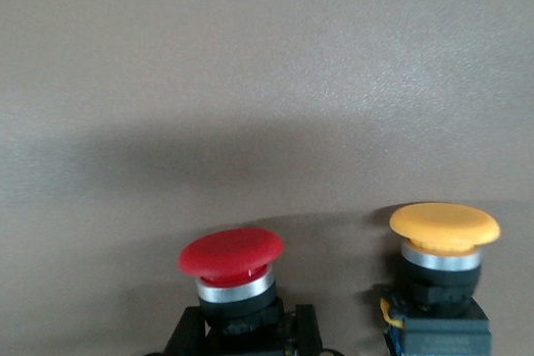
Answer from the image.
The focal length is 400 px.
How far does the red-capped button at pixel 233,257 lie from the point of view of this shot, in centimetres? Close to 13.6 cm.
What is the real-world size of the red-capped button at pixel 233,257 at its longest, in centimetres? It's 3.8 cm long.
